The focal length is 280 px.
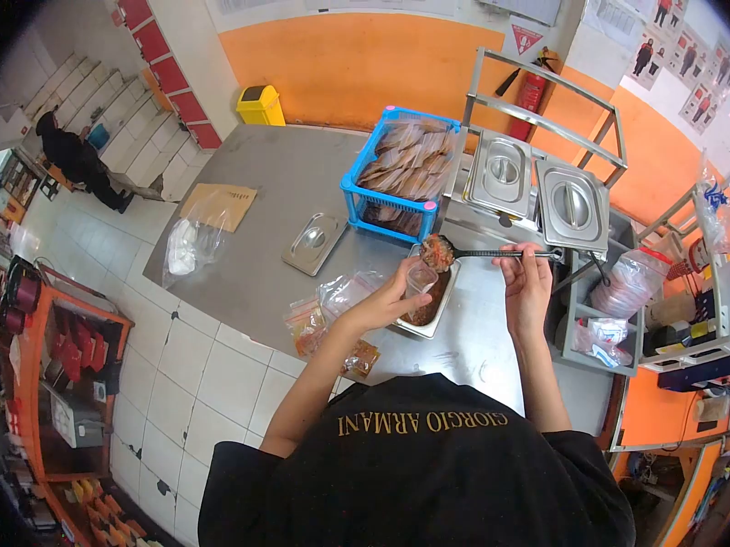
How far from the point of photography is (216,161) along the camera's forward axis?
877 mm

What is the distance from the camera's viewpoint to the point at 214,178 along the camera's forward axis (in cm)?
85.1

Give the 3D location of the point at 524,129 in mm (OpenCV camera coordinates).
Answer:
(958, -883, 1329)

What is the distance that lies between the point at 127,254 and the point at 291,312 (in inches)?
90.68

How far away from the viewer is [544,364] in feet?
0.98

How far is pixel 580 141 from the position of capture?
1.372 ft

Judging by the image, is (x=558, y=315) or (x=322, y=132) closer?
(x=558, y=315)

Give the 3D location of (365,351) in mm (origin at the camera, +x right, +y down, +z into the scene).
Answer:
(-1, 171, 596)

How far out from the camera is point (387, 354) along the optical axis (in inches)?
23.87

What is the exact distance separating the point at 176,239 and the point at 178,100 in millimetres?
1773

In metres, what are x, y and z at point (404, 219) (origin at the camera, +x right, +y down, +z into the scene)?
(0.095, -0.132, 0.671)

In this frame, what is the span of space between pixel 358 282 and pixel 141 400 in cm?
185.5

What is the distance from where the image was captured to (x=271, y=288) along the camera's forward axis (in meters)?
0.69

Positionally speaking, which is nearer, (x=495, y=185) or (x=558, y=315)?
(x=495, y=185)

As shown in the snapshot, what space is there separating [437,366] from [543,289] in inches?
13.96

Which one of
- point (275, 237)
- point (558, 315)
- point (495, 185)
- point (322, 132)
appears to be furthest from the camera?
point (322, 132)

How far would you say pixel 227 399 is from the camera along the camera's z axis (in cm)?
137.1

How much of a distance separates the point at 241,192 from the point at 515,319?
0.80 metres

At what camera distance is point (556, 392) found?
0.30 metres

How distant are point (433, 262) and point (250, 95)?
85.99 inches

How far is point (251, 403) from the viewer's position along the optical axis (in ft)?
4.47

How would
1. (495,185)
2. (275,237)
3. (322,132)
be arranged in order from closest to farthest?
(495,185)
(275,237)
(322,132)
